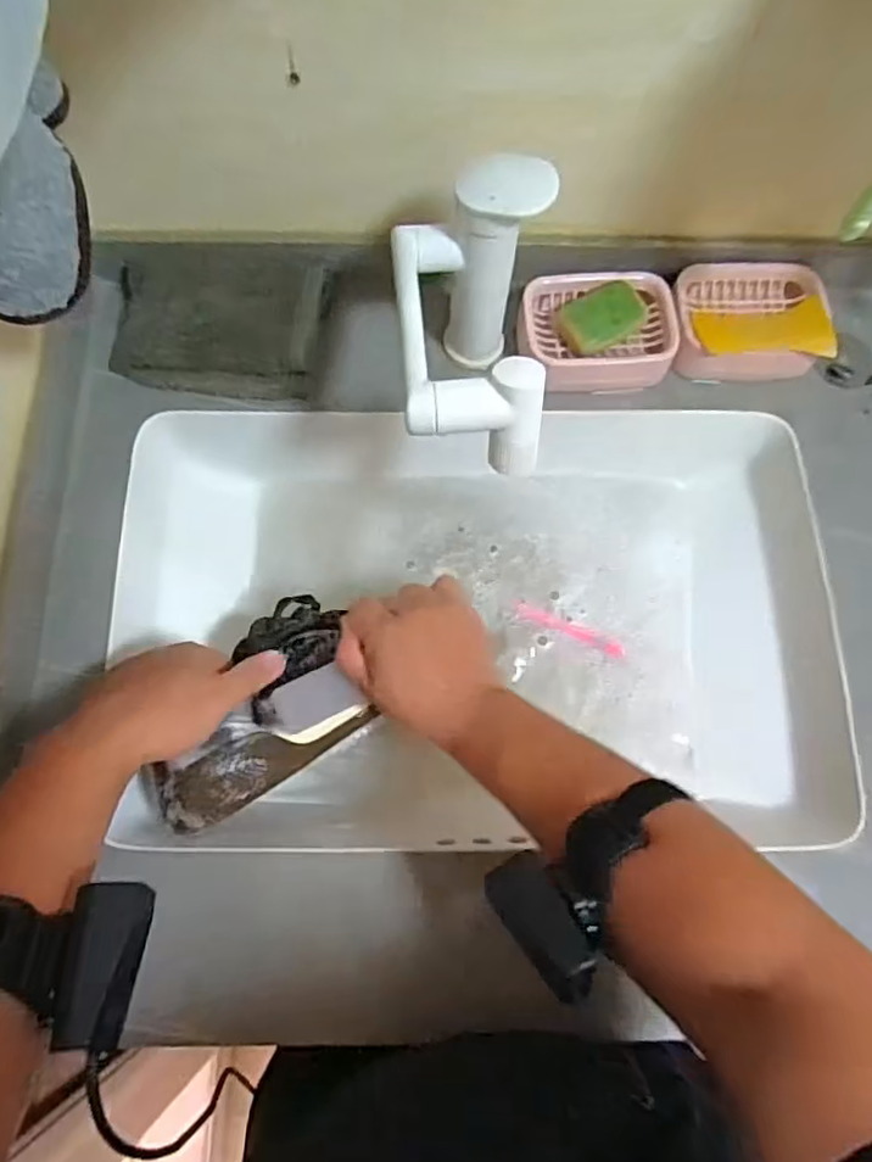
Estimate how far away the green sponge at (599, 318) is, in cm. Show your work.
Endpoints: (560, 338), (643, 300)
Actual size ≈ 7.5 cm
Size in the image = √((643 − 560)² + (338 − 300)²) = 91 px
Focal length ≈ 720 px
Distance = focal length × actual size / size in the image = 720 × 7.5 / 91 = 59.3 cm
